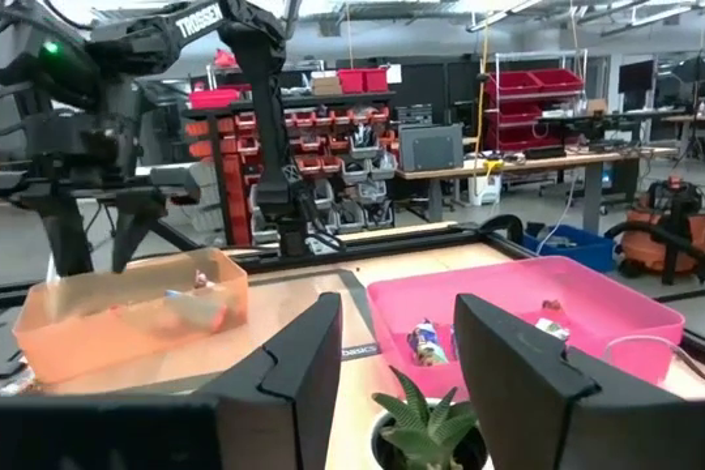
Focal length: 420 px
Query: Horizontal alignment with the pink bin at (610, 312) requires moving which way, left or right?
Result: right
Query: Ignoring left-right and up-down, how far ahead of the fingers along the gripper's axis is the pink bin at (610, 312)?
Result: 30.9 cm
